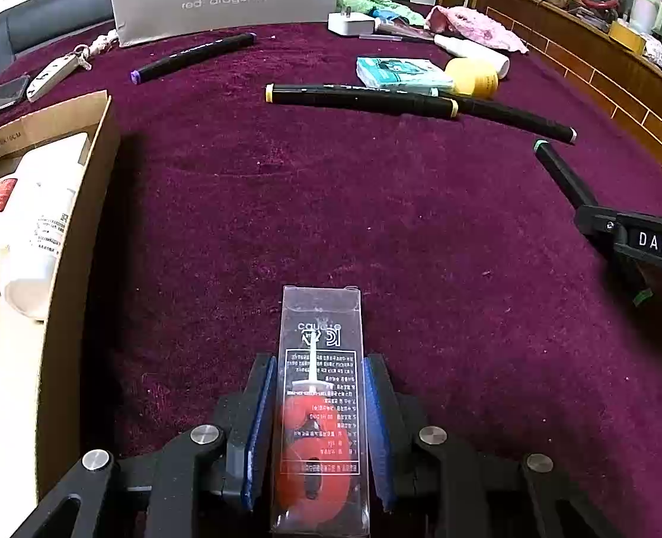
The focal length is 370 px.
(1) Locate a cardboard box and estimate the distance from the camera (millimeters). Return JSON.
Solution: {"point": [77, 230], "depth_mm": 123}
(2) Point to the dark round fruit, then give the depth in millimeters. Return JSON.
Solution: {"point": null, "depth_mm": null}
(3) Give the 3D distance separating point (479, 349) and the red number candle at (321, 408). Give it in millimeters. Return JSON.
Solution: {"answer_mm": 74}
